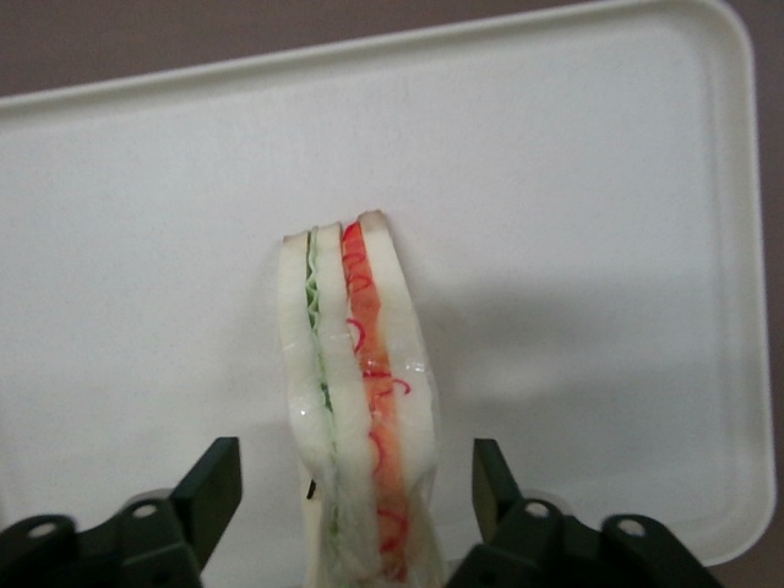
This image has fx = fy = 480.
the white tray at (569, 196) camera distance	21.7 centimetres
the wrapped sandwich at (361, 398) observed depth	15.5 centimetres
